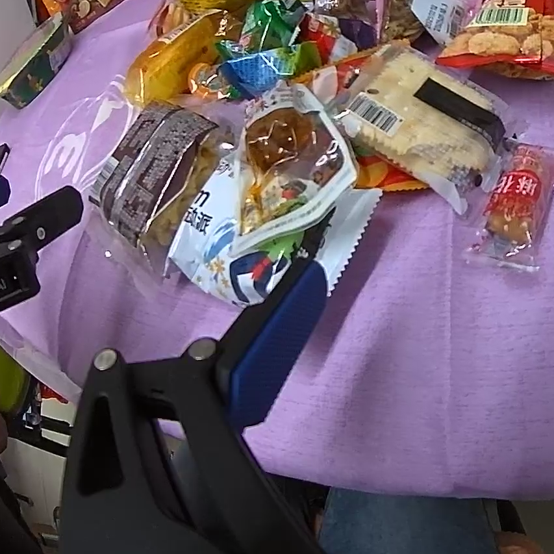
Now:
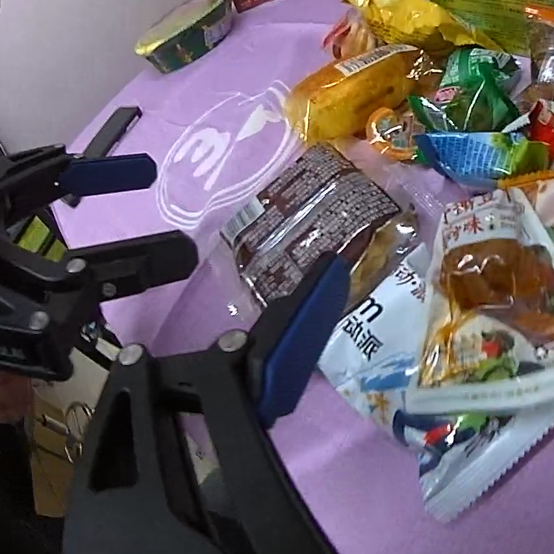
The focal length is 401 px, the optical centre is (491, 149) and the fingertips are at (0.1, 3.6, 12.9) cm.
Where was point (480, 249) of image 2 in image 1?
[267, 120]
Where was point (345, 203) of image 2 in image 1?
[175, 131]
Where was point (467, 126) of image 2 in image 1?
[258, 51]
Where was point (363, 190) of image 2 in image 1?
[187, 119]
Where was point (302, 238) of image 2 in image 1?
[148, 169]
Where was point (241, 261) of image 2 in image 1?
[107, 208]
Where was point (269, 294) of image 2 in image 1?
[131, 221]
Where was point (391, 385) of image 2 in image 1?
[222, 246]
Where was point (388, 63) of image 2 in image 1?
[199, 26]
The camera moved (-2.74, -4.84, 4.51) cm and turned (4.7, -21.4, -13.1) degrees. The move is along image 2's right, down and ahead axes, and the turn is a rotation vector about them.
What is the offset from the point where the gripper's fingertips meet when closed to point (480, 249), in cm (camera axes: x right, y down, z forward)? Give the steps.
Same point in image 1: (267, 120)
Lens distortion: too large to triangulate
Depth ≈ 13.6 cm
Right of the camera = (x - centre x) · depth / focal length = (480 - 491) · 13.6 / 401 = -0.4 cm
Down from the camera = (y - centre y) · depth / focal length = (249 - 149) · 13.6 / 401 = 3.4 cm
From the fingertips = (right, down, depth) - fingertips = (-0.4, 3.4, 13.6) - (0.1, 3.6, 12.9) = (-0.5, -0.2, 0.7) cm
Between the fingers? maybe
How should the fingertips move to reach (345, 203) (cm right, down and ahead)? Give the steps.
Same point in image 1: (175, 131)
Lens distortion: too large to triangulate
Depth ≈ 17.1 cm
Right of the camera ≈ -6.6 cm
Down from the camera ≈ 2.5 cm
From the fingertips = (right, down, depth) - fingertips = (-6.6, 2.5, 17.1) - (0.1, 3.6, 12.9) = (-6.7, -1.1, 4.2) cm
Between the fingers? no
